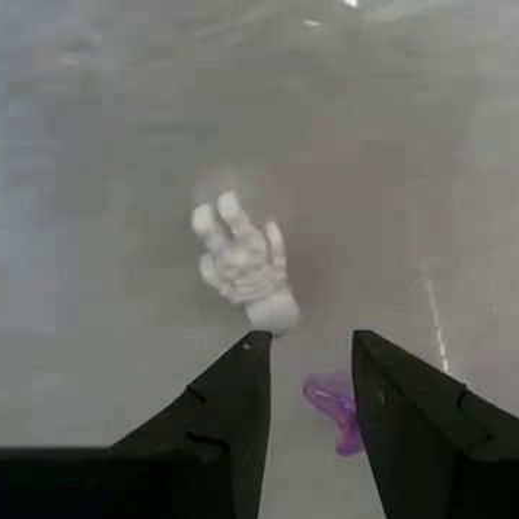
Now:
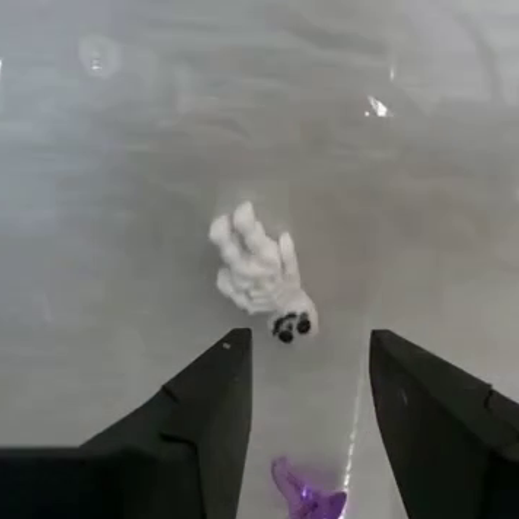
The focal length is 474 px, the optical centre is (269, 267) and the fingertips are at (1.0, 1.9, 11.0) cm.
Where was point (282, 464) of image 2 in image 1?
[313, 384]
